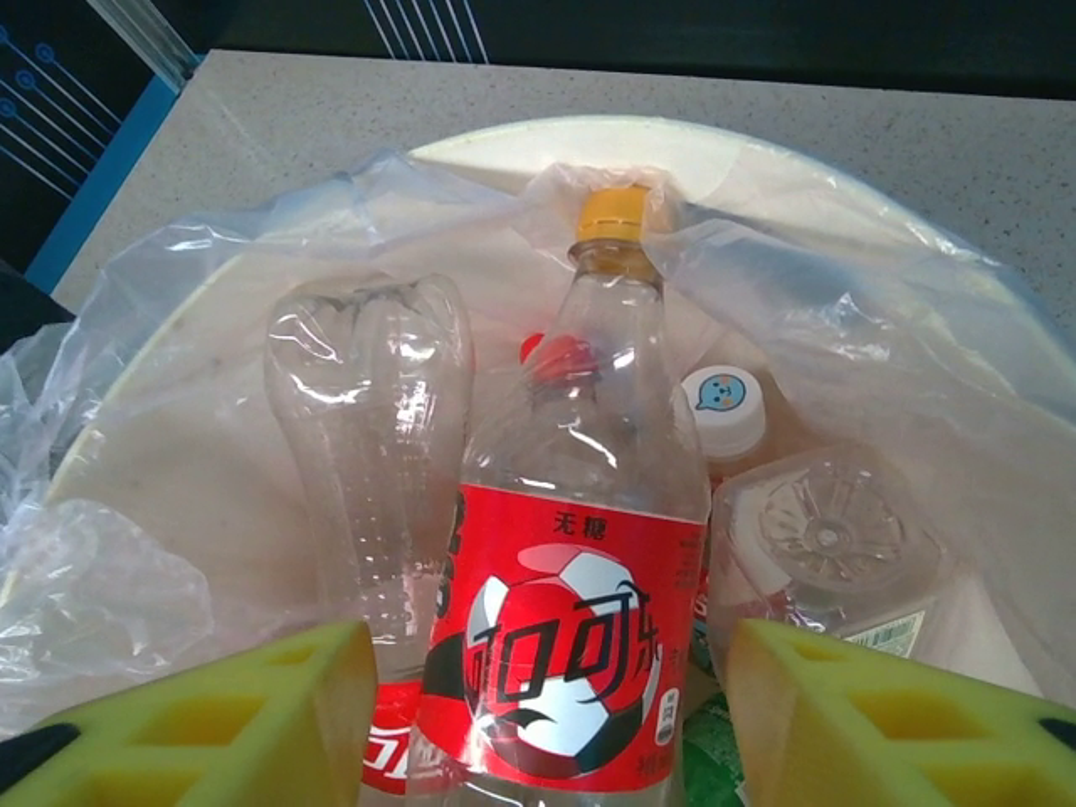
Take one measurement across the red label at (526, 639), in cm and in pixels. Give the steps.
Real span ≈ 6.3 cm
Edge pixels: (436, 624), (685, 666)
Span in the image = √((685 - 436)² + (666 - 624)²) = 253 px
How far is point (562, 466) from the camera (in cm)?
16.7
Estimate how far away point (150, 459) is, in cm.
18.4
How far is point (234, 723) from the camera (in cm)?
7.0
